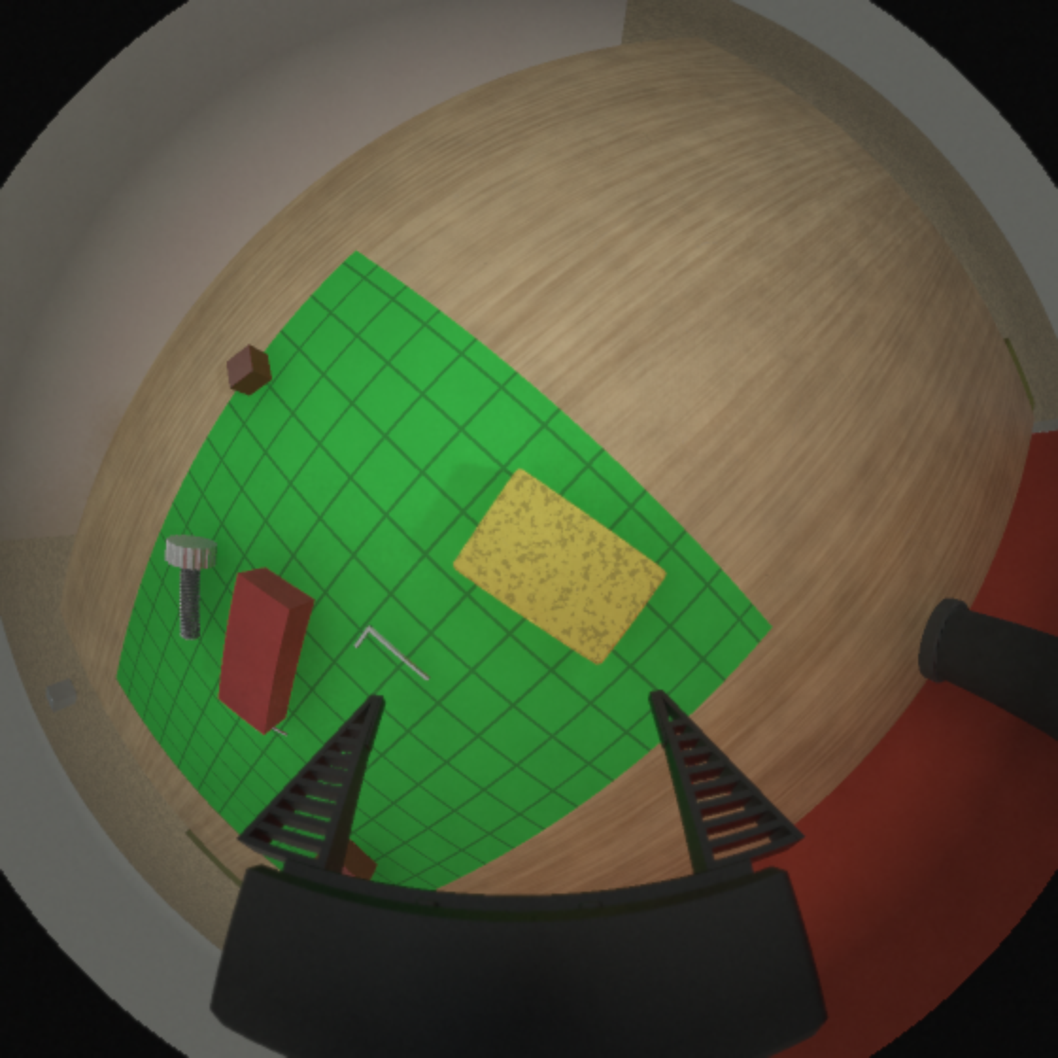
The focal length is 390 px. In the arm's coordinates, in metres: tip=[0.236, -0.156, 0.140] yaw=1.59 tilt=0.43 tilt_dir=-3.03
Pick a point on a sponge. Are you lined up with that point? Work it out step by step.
Sponge: pixel (558, 567)
Where the gripper would land: (529, 612)
Offset right in the picture ≈ 0.019 m
Offset up in the picture ≈ 0.034 m
Picture right, in the arm's axes = (cos(yaw), sin(yaw)) = (cos(1.59), sin(1.59)) = (-0.019, 1.000)
Picture up, in the arm's axes = (-sin(yaw), cos(yaw)) = (-1.000, -0.019)
Move = offset right × picture right + offset up × picture up = 0.019 × (-0.019, 1.000) + 0.034 × (-1.000, -0.019) = (-0.034, 0.018) m
New position = tip + move = (0.236, -0.156) + (-0.034, 0.018) = (0.202, -0.138) m
Length of the move = √((-0.034)² + 0.018²) = 0.038 m
Lined up (within 0.02 m)? 0.038 ≥ 0.02, so no
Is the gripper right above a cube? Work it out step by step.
Cube: pixel (248, 371)
Where the gripper would land: (529, 612)
Offset right in the picture ≈ -0.208 m
Offset up in the picture ≈ 0.180 m
Picture right, in the arm's axes = (cos(yaw), sin(yaw)) = (cos(1.59), sin(1.59)) = (-0.019, 1.000)
Picture up, in the arm's axes = (-sin(yaw), cos(yaw)) = (-1.000, -0.019)
Move = offset right × picture right + offset up × picture up = -0.208 × (-0.019, 1.000) + 0.180 × (-1.000, -0.019) = (-0.176, -0.211) m
New position = tip + move = (0.236, -0.156) + (-0.176, -0.211) = (0.060, -0.367) m
Length of the move = √((-0.176)² + (-0.211)²) = 0.275 m
Lined up (within 0.02 m)? 0.275 ≥ 0.02, so no
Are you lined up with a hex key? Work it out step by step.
Hex key: pixel (390, 647)
Where the gripper would land: (529, 612)
Offset right in the picture ≈ -0.098 m
Offset up in the picture ≈ -0.026 m
Picture right, in the arm's axes = (cos(yaw), sin(yaw)) = (cos(1.59), sin(1.59)) = (-0.019, 1.000)
Picture up, in the arm's axes = (-sin(yaw), cos(yaw)) = (-1.000, -0.019)
Move = offset right × picture right + offset up × picture up = -0.098 × (-0.019, 1.000) + (-0.026) × (-1.000, -0.019) = (0.028, -0.098) m
New position = tip + move = (0.236, -0.156) + (0.028, -0.098) = (0.264, -0.254) m
Length of the move = √(0.028² + (-0.098)²) = 0.102 m
Lined up (within 0.02 m)? 0.102 ≥ 0.02, so no
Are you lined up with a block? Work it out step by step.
Block: pixel (263, 647)
Where the gripper would land: (529, 612)
Offset right in the picture ≈ -0.191 m
Offset up in the picture ≈ -0.024 m
Picture right, in the arm's axes = (cos(yaw), sin(yaw)) = (cos(1.59), sin(1.59)) = (-0.019, 1.000)
Picture up, in the arm's axes = (-sin(yaw), cos(yaw)) = (-1.000, -0.019)
Move = offset right × picture right + offset up × picture up = -0.191 × (-0.019, 1.000) + (-0.024) × (-1.000, -0.019) = (0.028, -0.191) m
New position = tip + move = (0.236, -0.156) + (0.028, -0.191) = (0.264, -0.347) m
Length of the move = √(0.028² + (-0.191)²) = 0.193 m
Lined up (within 0.02 m)? 0.193 ≥ 0.02, so no
